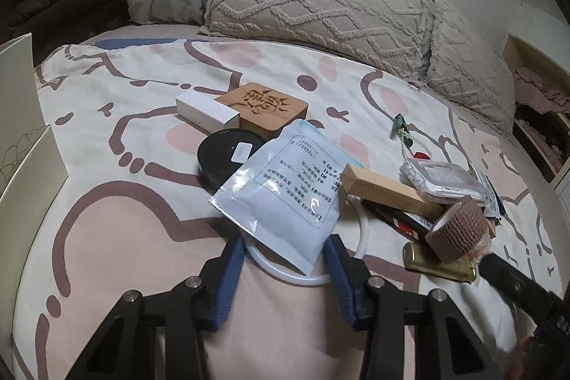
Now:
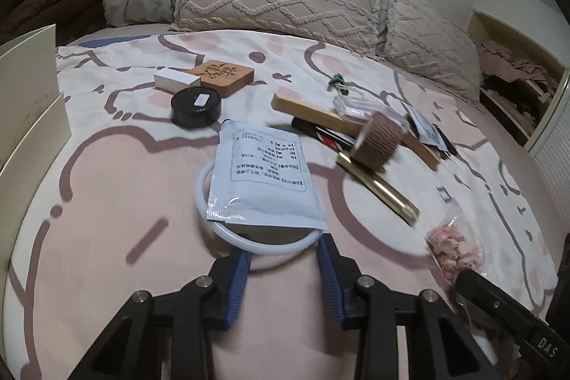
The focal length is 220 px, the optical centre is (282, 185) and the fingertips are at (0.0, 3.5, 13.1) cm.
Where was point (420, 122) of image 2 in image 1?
[481, 180]
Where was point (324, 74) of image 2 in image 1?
[383, 112]
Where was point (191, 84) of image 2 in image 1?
[226, 124]
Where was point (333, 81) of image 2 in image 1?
[397, 126]
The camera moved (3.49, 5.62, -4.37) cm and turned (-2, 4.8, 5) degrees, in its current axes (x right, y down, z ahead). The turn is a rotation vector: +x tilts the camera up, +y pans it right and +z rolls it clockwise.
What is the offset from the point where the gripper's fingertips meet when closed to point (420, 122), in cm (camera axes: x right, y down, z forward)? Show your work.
In image 1: (481, 180)
Lens distortion: too large to triangulate
Estimated depth: about 21.9 cm
Right of the camera: about 16.6 cm
Down from the camera: about -7.6 cm
Offset = (right, down, depth) - fingertips = (16.6, -7.6, 21.9) - (0.0, 3.5, 13.1) = (16.6, -11.1, 8.8) cm
Would the fingertips close on that exact spot? no
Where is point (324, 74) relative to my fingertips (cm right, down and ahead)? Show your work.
In image 1: (383, 112)
Lens distortion: too large to triangulate
Estimated depth: about 29.1 cm
Right of the camera: about 6.1 cm
Down from the camera: about -16.4 cm
Offset = (right, down, depth) - fingertips = (6.1, -16.4, 29.1) - (0.0, 3.5, 13.1) = (6.1, -19.9, 16.0) cm
Would the fingertips close on that exact spot? no
